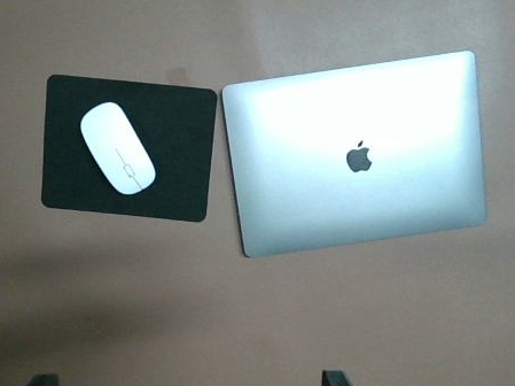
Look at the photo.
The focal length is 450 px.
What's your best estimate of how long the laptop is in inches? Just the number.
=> 11.9
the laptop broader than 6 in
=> yes
